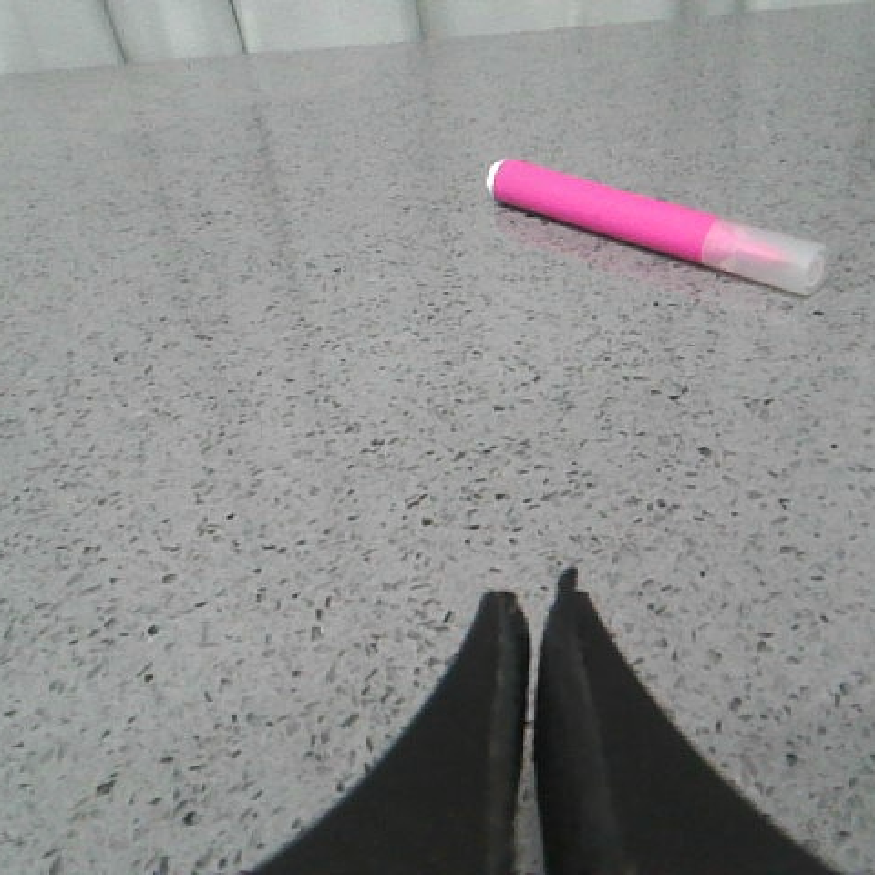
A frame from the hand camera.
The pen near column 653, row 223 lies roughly 19.9 centimetres from the fingertips.
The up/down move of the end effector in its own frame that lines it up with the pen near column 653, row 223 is 2.4 centimetres up.
